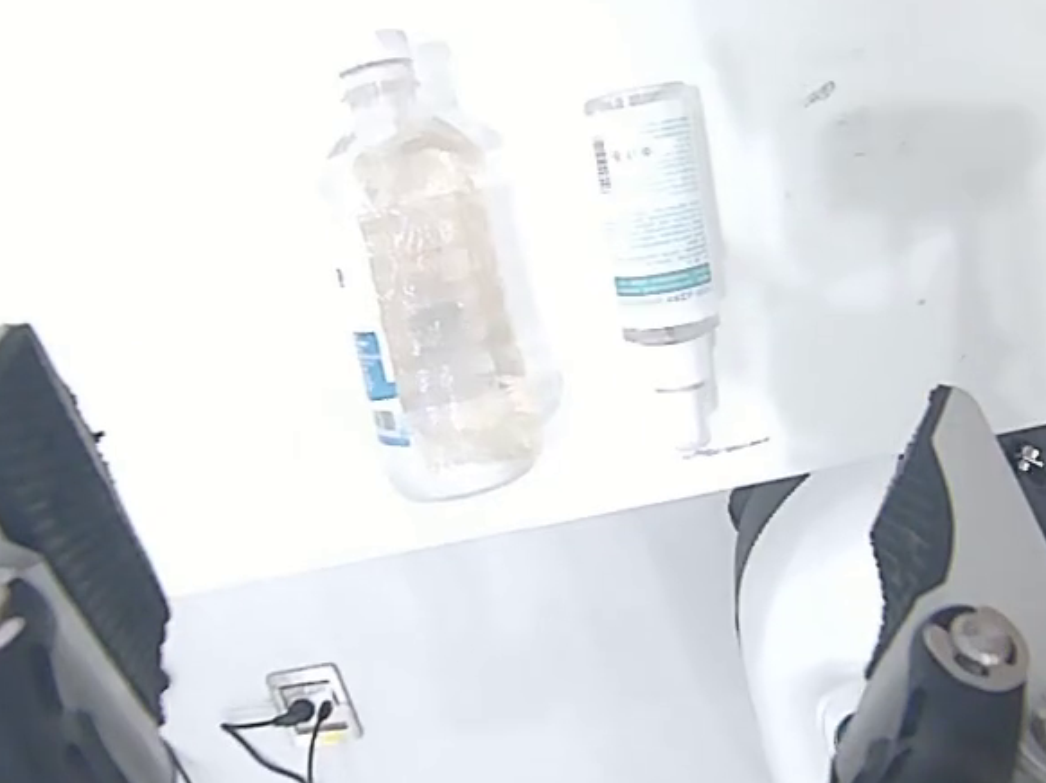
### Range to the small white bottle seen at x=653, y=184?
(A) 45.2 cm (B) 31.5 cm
(B) 31.5 cm

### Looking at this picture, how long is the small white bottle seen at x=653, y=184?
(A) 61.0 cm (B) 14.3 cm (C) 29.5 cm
(B) 14.3 cm

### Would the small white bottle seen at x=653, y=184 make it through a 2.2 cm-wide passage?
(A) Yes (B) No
(B) No

